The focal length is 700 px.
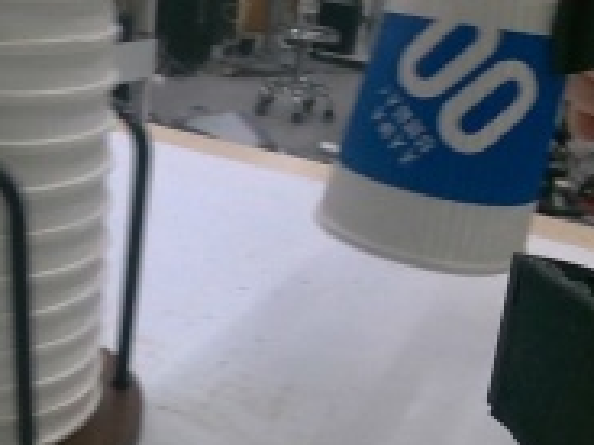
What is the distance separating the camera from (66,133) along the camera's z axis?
0.675 ft

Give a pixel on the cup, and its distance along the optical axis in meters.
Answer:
(450, 117), 0.229 meters

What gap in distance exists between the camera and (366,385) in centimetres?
34.2

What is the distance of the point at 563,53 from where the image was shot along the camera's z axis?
226 millimetres

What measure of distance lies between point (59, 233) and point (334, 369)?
0.581ft

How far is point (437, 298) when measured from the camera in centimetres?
44.3

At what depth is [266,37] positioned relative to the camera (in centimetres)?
447.6

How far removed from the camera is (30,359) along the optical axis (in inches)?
8.29

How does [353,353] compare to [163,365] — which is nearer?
[163,365]

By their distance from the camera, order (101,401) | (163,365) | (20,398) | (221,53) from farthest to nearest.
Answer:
(221,53), (163,365), (101,401), (20,398)

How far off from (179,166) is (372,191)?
0.388 metres

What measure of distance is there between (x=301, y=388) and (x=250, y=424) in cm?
4.0

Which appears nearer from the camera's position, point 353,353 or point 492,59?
point 492,59

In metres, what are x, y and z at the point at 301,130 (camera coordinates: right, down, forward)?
(0.006, -0.423, 3.367)

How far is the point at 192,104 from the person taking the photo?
11.533 feet

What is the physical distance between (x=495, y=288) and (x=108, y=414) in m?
0.285

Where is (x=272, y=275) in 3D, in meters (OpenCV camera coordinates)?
(-0.016, 0.033, 0.437)

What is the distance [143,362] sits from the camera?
0.324 metres
